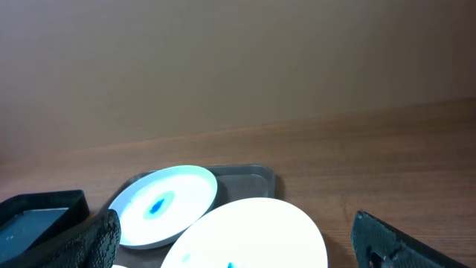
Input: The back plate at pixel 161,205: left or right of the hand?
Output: For the back plate at pixel 161,205, it's left.
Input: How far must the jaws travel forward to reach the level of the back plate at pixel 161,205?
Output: Roughly 25.0 cm.
